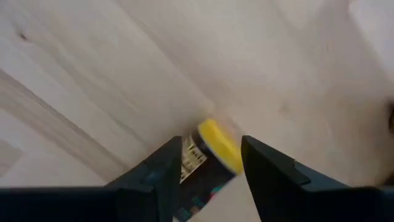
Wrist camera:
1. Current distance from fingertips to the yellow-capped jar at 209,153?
3.2 centimeters in a straight line.
